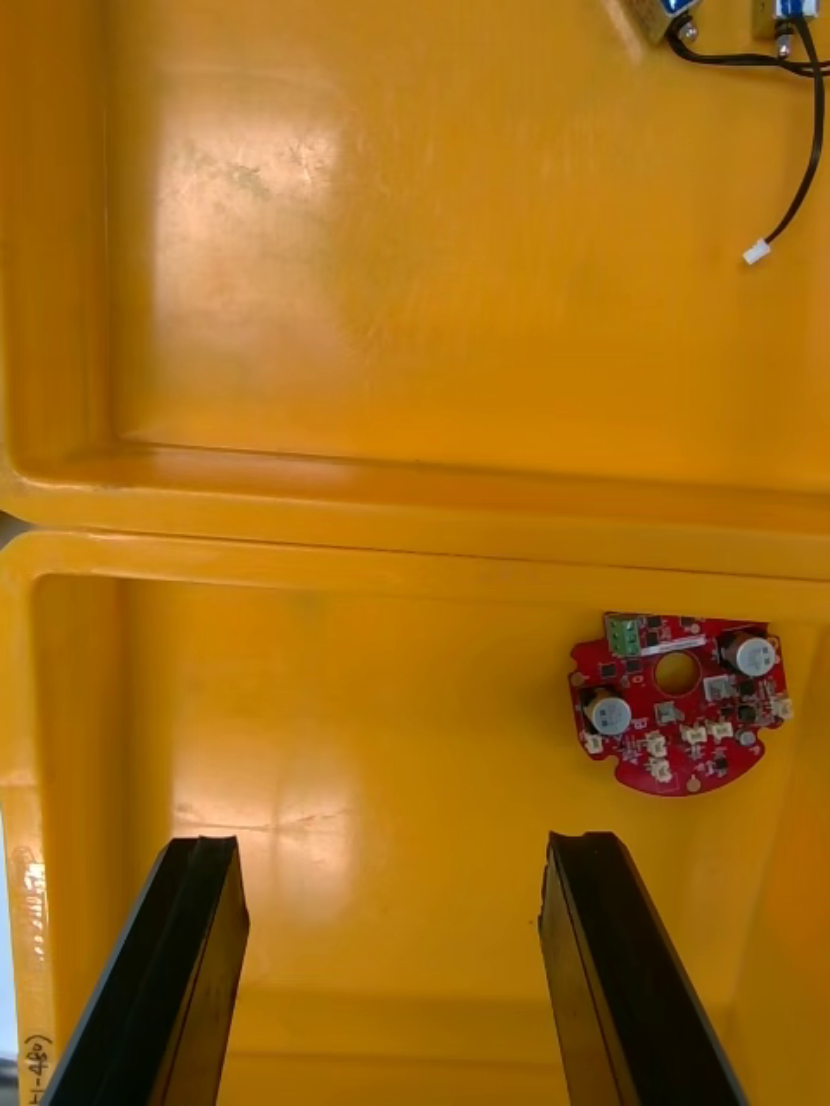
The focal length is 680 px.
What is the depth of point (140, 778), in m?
0.31
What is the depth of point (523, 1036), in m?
0.34
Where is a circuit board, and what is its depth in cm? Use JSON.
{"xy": [666, 704], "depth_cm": 28.9}
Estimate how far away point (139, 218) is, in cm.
25.2
